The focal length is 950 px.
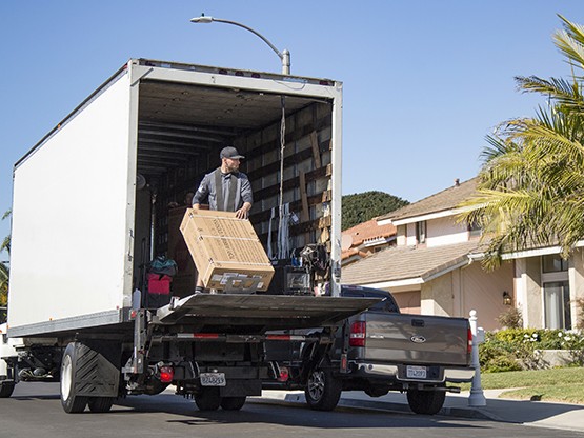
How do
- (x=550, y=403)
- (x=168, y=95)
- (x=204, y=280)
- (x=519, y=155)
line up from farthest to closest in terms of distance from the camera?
(x=519, y=155) > (x=550, y=403) > (x=168, y=95) > (x=204, y=280)

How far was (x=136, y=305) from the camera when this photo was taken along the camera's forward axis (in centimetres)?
1125

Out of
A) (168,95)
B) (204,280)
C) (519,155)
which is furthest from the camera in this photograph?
(519,155)

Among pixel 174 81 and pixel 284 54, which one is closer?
pixel 174 81

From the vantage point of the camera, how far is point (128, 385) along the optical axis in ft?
41.7

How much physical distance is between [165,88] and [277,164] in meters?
2.36

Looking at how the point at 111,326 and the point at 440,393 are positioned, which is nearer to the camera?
the point at 111,326

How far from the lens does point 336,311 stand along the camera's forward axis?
1190 cm

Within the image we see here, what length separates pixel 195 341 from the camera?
11.9m

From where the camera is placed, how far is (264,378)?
12454 millimetres

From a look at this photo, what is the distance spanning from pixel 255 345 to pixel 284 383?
172 cm

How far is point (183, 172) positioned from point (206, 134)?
6.05 ft

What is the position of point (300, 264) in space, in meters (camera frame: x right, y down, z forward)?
(0.11, 0.59, 12.38)

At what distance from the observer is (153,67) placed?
1117cm

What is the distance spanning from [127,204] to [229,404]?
516 centimetres

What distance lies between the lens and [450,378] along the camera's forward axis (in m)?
13.9

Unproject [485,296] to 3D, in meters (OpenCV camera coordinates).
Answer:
(6.47, 2.58, 31.68)

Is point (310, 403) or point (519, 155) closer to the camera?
point (310, 403)

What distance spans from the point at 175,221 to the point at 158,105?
2.79m

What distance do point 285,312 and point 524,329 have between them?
1798cm

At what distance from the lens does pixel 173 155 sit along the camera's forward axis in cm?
1668

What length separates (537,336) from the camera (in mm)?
26414

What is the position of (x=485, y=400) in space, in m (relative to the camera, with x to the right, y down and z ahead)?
(3.26, 3.06, 15.99)
